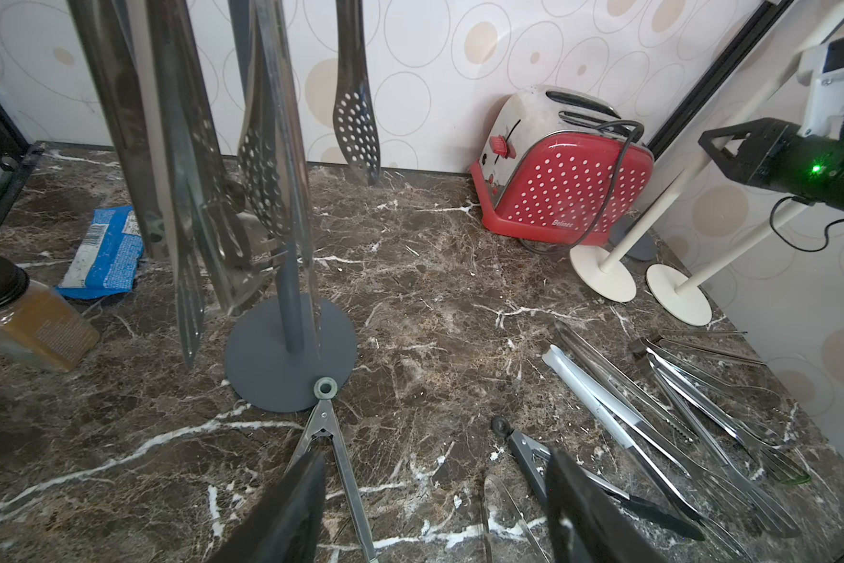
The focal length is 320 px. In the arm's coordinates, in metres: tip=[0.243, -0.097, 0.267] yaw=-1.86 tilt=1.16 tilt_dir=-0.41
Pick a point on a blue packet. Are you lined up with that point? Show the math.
Blue packet: at (101, 272)
Where the gripper would land if it went straight down: (358, 530)
Error right in the image ≈ -0.305 m
Error up in the image ≈ 0.211 m
Image right, in the arm's axes = (cos(yaw), sin(yaw)) = (cos(-1.86), sin(-1.86)) = (-0.285, -0.958)
Image up, in the arm's axes = (-sin(yaw), cos(yaw)) = (0.958, -0.285)
Move = error right × image right + error up × image up = -0.305 × (-0.285, -0.958) + 0.211 × (0.958, -0.285) = (0.289, 0.232) m
New position = tip + move = (0.243, -0.097) + (0.289, 0.232) = (0.532, 0.135) m
Distance to move = √(0.289² + 0.232²) = 0.371 m
Lined up (within 0.02 m)? 0.371 ≥ 0.02, so no
